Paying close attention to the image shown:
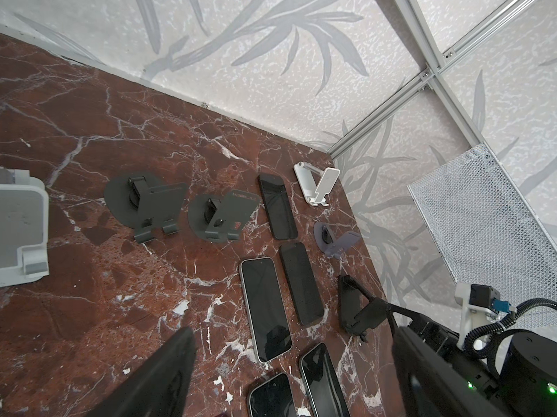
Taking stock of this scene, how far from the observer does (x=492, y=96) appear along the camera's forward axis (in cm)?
54.3

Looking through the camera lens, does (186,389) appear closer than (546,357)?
Yes

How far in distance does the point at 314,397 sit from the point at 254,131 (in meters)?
0.53

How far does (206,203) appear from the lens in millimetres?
413

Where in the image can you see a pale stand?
(1, 231)

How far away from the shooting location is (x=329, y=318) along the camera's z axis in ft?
1.58

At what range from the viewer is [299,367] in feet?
1.28

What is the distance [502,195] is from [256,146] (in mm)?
545

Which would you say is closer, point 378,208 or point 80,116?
point 80,116

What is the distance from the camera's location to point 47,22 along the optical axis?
14.37 inches

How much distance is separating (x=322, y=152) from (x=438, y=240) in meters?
0.43

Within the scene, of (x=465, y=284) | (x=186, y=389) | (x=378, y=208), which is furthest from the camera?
(x=378, y=208)

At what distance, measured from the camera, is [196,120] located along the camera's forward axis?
19.06 inches

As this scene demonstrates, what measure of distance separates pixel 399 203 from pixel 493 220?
0.23 metres

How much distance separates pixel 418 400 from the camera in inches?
3.02

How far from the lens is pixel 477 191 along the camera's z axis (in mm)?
484

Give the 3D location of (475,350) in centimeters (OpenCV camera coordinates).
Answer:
(25.8, 17.4, 28.9)

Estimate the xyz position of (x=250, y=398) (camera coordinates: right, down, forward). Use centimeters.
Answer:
(-3.6, 23.7, 31.6)
